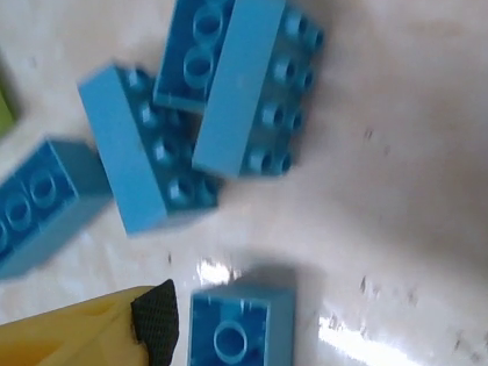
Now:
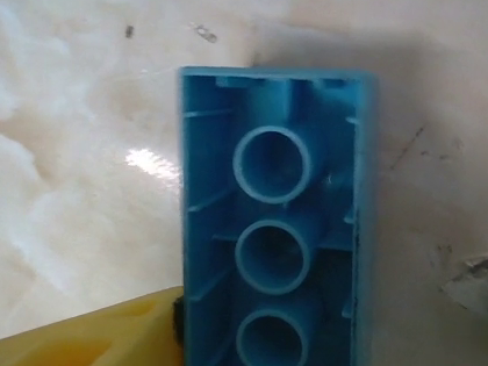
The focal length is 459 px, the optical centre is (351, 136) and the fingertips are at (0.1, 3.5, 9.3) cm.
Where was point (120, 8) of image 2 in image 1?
[164, 245]
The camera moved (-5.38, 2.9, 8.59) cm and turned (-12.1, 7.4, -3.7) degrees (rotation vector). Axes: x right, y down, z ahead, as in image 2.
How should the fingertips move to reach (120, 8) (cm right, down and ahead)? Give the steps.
Match in image 1: (164, 245)
Lens distortion: small
With the camera's turn undone = (164, 245) rotated by (12.1, -7.4, 3.7) degrees = (92, 135)
Shift in y = 135 - 8 = 127 px
Pixels from centre = 135 - 136 = -1 px
Depth = (focal length * move down - pixels from centre * move ahead) / shift = (459 * 2.9 - (-1) * 8.59) / 127 = (1331.1 - (-8.59)) / 127 = 1339.69 / 127 = 10.5 cm
Right of the camera = (x - centre x) * depth / focal length = (120 - 351) * 10.5 / 459 = -5.3 cm
Down from the camera = (y - centre y) * depth / focal length = (8 - 136) * 10.5 / 459 = -2.9 cm
From the fingertips = (right, down, depth) - fingertips = (-5.3, -2.9, 10.5) - (0.1, 3.5, 9.3) = (-5.4, -6.4, 1.2) cm
If I closed now, would that point be between the fingertips? no
